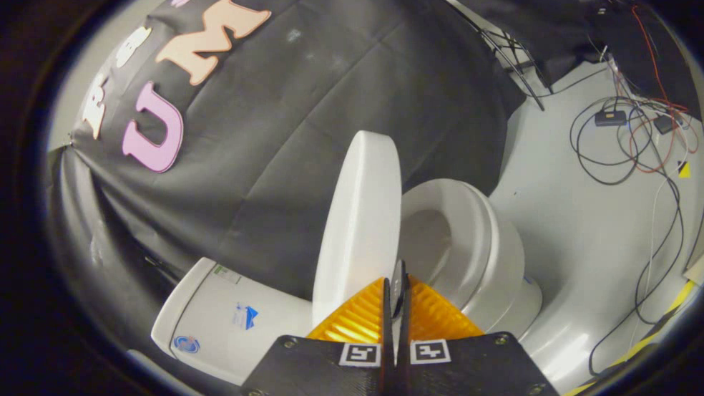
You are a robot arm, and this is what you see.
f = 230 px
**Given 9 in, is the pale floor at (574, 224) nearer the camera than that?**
Nope.

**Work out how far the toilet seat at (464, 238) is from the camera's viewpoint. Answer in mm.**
231

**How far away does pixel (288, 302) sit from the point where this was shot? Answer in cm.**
46.5

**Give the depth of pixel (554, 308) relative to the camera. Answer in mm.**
314

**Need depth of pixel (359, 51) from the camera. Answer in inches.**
22.2

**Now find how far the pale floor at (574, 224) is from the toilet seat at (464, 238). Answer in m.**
0.446

